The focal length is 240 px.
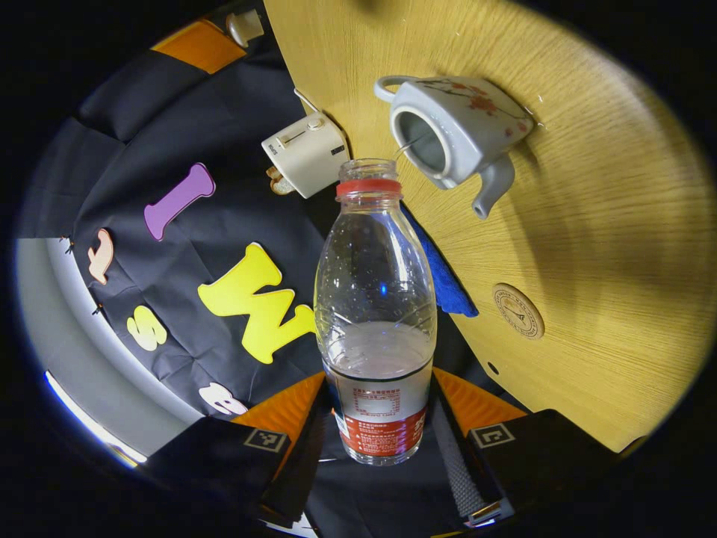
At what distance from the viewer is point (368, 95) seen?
24.3cm

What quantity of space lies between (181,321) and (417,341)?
34.67 inches

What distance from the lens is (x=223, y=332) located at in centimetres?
65.9

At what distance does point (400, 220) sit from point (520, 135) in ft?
0.29

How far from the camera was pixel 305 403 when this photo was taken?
0.09 m

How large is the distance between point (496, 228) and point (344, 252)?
195 mm

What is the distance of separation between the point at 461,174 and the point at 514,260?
17.1 cm

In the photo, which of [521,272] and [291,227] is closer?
[521,272]

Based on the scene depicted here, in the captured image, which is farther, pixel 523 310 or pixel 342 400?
pixel 523 310

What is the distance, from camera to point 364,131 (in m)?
0.34

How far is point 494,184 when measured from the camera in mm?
103

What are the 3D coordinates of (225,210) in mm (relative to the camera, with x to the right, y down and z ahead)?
(-377, -185, 568)

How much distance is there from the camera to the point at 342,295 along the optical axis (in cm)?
9.3

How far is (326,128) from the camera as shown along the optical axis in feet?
1.19

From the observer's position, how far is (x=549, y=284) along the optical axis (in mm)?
177

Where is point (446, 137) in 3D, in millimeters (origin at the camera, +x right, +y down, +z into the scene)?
(38, -69, 87)

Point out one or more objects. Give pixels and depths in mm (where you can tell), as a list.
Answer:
- water bottle [376, 314]
- worktop [614, 187]
- coaster [517, 311]: 262 mm
- ceiling light strip [91, 426]
- table [599, 224]
- open teapot [453, 134]: 83 mm

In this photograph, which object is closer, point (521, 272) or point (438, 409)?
point (438, 409)
